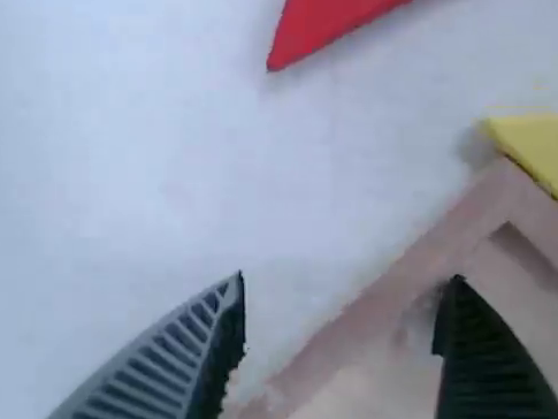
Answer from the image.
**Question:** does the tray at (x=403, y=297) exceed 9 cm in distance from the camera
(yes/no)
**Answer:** Yes

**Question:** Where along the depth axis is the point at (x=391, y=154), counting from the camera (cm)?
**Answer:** Close to 11.6 cm.

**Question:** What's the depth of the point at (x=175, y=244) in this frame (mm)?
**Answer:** Its depth is about 125 mm.

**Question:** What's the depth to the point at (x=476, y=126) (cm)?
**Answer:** I'd say 11.2 cm.

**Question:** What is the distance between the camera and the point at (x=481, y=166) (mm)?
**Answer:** Somewhere near 114 mm.

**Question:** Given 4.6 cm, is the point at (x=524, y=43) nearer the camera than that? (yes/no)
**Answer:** No

